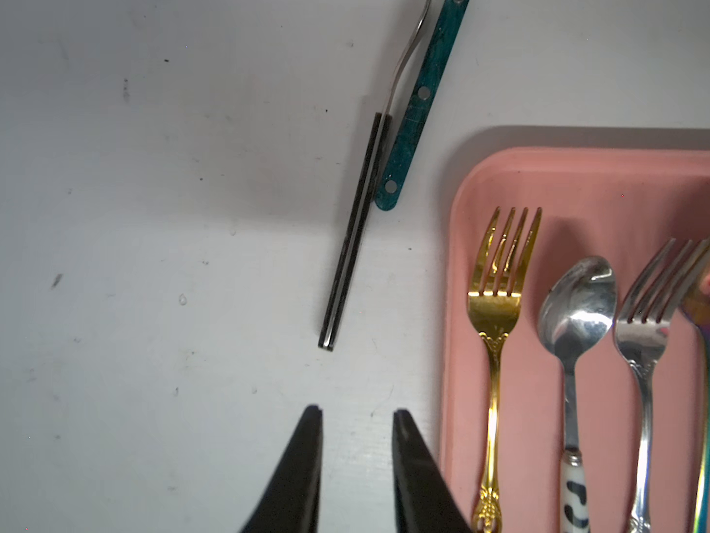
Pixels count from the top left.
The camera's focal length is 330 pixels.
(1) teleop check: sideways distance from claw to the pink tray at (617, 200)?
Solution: right by 0.132 metres
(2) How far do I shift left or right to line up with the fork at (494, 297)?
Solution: right by 0.068 metres
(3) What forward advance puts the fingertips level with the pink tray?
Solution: 0.095 metres
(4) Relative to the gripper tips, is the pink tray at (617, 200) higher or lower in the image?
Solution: higher
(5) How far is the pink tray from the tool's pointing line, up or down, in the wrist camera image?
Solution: up by 0.027 metres
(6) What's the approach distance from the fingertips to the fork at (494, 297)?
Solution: 0.074 metres
